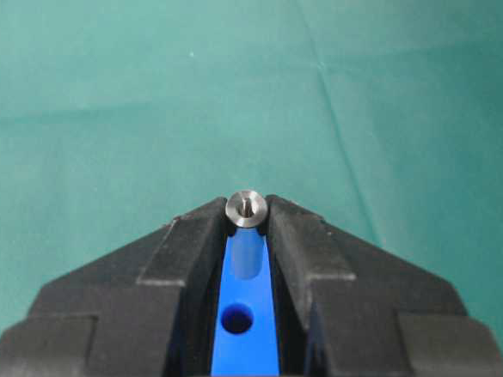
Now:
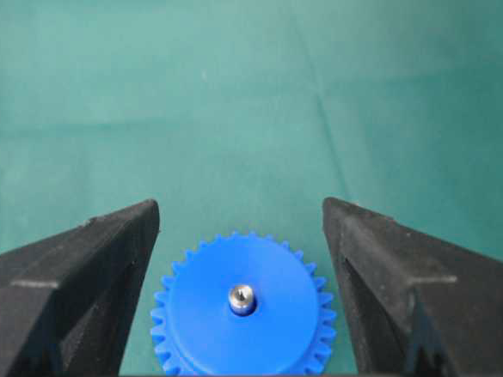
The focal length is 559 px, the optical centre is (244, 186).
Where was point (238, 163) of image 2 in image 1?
[232, 151]
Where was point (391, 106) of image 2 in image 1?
[401, 83]
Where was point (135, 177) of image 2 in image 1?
[118, 169]
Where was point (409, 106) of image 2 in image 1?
[421, 82]
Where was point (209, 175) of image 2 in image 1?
[200, 165]
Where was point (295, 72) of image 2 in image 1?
[294, 48]
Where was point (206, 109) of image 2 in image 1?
[196, 92]
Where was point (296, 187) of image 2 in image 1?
[296, 176]
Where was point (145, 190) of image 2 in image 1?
[129, 183]
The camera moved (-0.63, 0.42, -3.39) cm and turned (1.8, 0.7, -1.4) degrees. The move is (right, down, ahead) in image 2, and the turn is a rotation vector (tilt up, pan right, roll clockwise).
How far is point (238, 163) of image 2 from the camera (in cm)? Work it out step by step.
In image 1: (232, 151)
Lens distortion: small
With the camera's turn undone = (232, 151) rotated by (-1.8, -0.7, 1.4) degrees = (226, 168)
Disparity in x = 226 - 238 = -12 px
Pixels from centre = 226 - 244 = -18 px
Depth = (focal length · move right - pixels from centre · move ahead) / disparity = (559 · (-0.63) - (-18) · (-3.39)) / (-12) = (-352.17 - 61.02) / (-12) = -413.19 / (-12) = 34.4 cm
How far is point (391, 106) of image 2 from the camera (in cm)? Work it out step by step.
In image 1: (401, 83)
Lens distortion: small
With the camera's turn undone = (401, 83) rotated by (-1.8, -0.7, 1.4) degrees = (395, 105)
Disparity in x = 395 - 391 = 4 px, too small to triangulate
Estimated depth ≈ 36.4 cm
